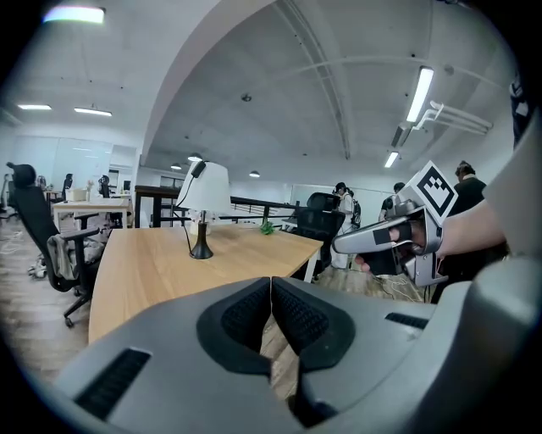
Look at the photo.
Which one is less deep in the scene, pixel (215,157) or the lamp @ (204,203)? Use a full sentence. In the comparison between pixel (215,157) and the lamp @ (204,203), the closer to the camera is the lamp @ (204,203).
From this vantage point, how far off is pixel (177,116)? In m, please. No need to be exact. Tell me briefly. Pixel (177,116) lies at roughly 3.10 m from the camera.
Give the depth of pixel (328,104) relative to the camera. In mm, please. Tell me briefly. From the lens, pixel (328,104) is about 2484 mm away.
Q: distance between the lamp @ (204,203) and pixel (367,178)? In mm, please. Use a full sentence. The estimated distance from pixel (367,178) to the lamp @ (204,203) is 6504 mm.
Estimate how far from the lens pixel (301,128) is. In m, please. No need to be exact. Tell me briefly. Measured from the camera, pixel (301,128) is 3.84 m away.
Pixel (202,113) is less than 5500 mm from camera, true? Yep.
